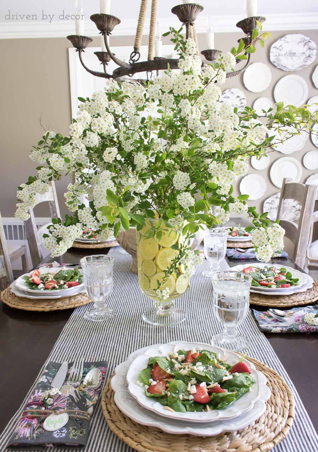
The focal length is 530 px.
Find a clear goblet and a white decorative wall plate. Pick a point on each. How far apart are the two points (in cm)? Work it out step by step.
Clear goblet: pixel (230, 307), depth ≈ 123.0 cm
White decorative wall plate: pixel (291, 90), depth ≈ 364.7 cm
Difference in the image plane ≈ 133.7 cm
Depth difference = 364.7 − 123.0 = 241.7 cm
Distance = √(difference in the image plane² + depth difference²) = √(133.7² + 241.7²) = 276.2 cm
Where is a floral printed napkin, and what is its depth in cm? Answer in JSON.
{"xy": [58, 404], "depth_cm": 101.1}
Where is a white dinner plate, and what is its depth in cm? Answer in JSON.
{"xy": [172, 424], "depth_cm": 95.1}
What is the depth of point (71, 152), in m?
1.17
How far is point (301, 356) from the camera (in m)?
1.20
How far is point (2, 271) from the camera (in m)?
1.97
